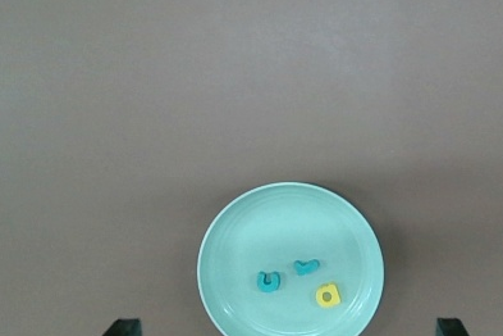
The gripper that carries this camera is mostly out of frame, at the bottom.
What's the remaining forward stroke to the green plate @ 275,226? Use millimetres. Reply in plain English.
To be level with the green plate @ 275,226, the gripper must still advance 374 millimetres.

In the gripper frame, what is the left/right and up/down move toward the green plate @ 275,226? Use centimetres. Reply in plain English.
Aligning the claw with the green plate @ 275,226 in the gripper's frame takes 4.0 centimetres left and 6.3 centimetres down.

